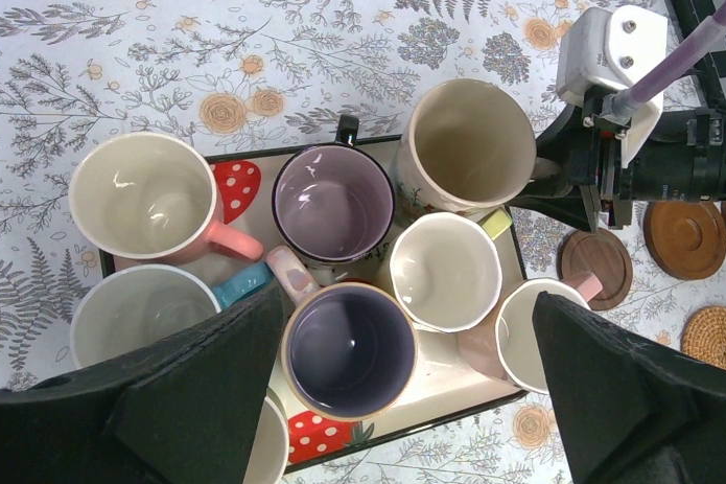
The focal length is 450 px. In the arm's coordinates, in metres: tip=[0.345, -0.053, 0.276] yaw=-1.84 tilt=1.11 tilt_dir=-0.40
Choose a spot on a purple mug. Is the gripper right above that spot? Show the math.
Purple mug: pixel (349, 344)
Going straight down, the gripper lands at: (345, 326)
Offset right in the picture ≈ 0.004 m
Offset up in the picture ≈ -0.013 m
Picture right, in the arm's axes = (cos(yaw), sin(yaw)) = (cos(-1.84), sin(-1.84)) = (-0.266, -0.964)
Picture up, in the arm's axes = (-sin(yaw), cos(yaw)) = (0.964, -0.266)
Move = offset right * picture right + offset up * picture up = 0.004 * (-0.266, -0.964) + (-0.013) * (0.964, -0.266) = (-0.014, 0.000) m
Goal = tip + move = (0.345, -0.053) + (-0.014, 0.000) = (0.331, -0.053) m
Length of the move = sqrt((-0.014)^2 + 0.000^2) = 0.014 m
Lined up (within 0.02 m)? 0.014 < 0.02, so yes
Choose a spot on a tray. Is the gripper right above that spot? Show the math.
Tray: pixel (450, 393)
Going straight down, the gripper lands at: (345, 326)
Offset right in the picture ≈ 0.109 m
Offset up in the picture ≈ -0.056 m
Picture right, in the arm's axes = (cos(yaw), sin(yaw)) = (cos(-1.84), sin(-1.84)) = (-0.266, -0.964)
Picture up, in the arm's axes = (-sin(yaw), cos(yaw)) = (0.964, -0.266)
Move = offset right * picture right + offset up * picture up = 0.109 * (-0.266, -0.964) + (-0.056) * (0.964, -0.266) = (-0.083, -0.090) m
Goal = tip + move = (0.345, -0.053) + (-0.083, -0.090) = (0.262, -0.143) m
Length of the move = sqrt((-0.083)^2 + (-0.090)^2) = 0.122 m
Lined up (within 0.02 m)? 0.122 >= 0.02, so no
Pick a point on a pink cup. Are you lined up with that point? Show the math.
Pink cup: pixel (143, 190)
Going straight down, the gripper lands at: (345, 326)
Offset right in the picture ≈ -0.154 m
Offset up in the picture ≈ 0.102 m
Picture right, in the arm's axes = (cos(yaw), sin(yaw)) = (cos(-1.84), sin(-1.84)) = (-0.266, -0.964)
Picture up, in the arm's axes = (-sin(yaw), cos(yaw)) = (0.964, -0.266)
Move = offset right * picture right + offset up * picture up = -0.154 * (-0.266, -0.964) + 0.102 * (0.964, -0.266) = (0.139, 0.121) m
Goal = tip + move = (0.345, -0.053) + (0.139, 0.121) = (0.484, 0.068) m
Length of the move = sqrt(0.139^2 + 0.121^2) = 0.184 m
Lined up (within 0.02 m)? 0.184 >= 0.02, so no
